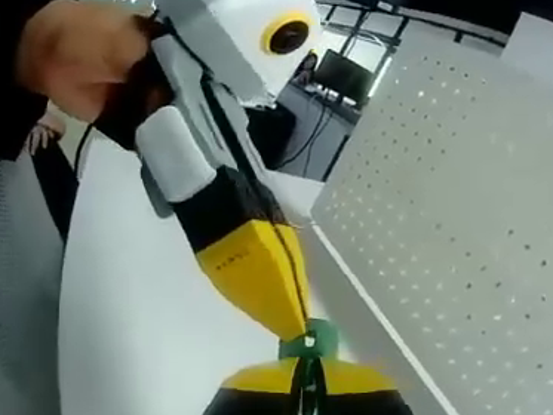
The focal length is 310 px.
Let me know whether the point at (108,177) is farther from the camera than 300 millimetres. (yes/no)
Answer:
yes
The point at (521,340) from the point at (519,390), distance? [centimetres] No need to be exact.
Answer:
My estimate is 6 centimetres.
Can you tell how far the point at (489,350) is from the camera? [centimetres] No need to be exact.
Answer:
Approximately 25 centimetres.
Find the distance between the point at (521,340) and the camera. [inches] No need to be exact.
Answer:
Somewhere near 9 inches.
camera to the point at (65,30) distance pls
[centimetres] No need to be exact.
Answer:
Around 12 centimetres.
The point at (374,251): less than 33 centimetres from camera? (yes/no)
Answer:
no
